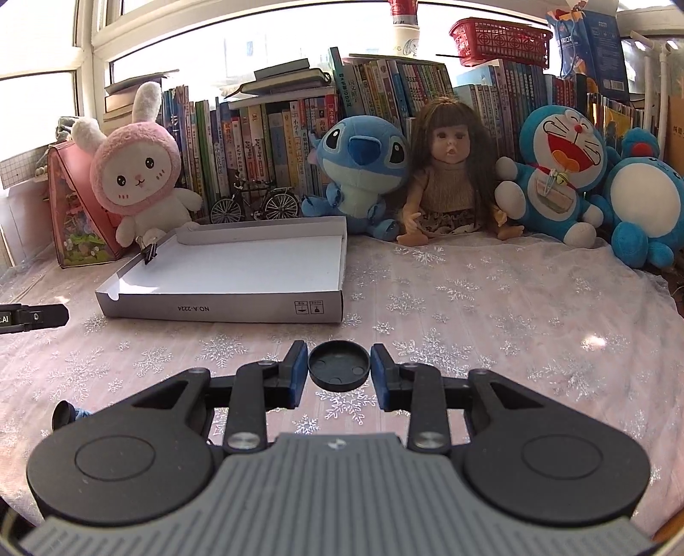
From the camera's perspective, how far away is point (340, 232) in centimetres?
49.1

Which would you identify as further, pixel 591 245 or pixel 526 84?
pixel 526 84

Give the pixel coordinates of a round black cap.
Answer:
[339, 370]

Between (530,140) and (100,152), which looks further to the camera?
(530,140)

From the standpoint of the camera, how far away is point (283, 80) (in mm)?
492

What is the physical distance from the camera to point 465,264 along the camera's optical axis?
386 millimetres

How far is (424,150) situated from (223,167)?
0.38 m

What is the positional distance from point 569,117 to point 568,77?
0.20m

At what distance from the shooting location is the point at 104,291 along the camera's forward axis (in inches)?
12.53

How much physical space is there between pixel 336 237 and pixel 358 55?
371 mm

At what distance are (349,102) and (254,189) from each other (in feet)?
0.81

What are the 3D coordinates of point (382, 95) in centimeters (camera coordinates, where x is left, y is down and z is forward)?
(-8.6, -34.2, 54.6)

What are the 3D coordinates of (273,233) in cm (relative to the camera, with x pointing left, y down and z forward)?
(10.1, -6.1, 49.7)

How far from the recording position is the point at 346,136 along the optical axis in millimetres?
437

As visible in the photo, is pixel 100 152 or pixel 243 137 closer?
pixel 100 152

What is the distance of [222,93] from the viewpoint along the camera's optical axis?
51.5cm

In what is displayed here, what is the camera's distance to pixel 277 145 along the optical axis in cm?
58.7

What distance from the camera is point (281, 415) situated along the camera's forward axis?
0.21 metres

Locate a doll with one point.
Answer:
(449, 175)

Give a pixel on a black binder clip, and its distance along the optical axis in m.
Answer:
(150, 257), 0.427 m
